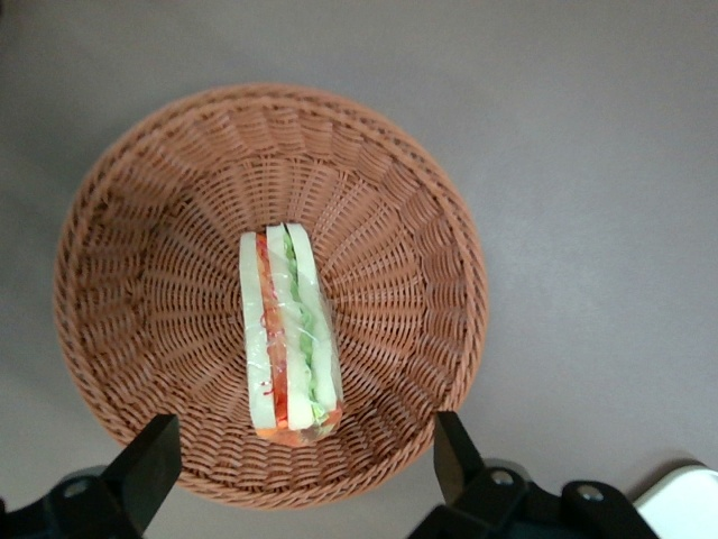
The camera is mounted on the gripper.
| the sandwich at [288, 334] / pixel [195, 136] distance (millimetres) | 147 |
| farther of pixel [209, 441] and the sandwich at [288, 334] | pixel [209, 441] |
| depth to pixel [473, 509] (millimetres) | 94 |
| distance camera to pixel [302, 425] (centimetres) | 22 |
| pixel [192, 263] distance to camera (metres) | 0.33 |
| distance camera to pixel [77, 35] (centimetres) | 31 |
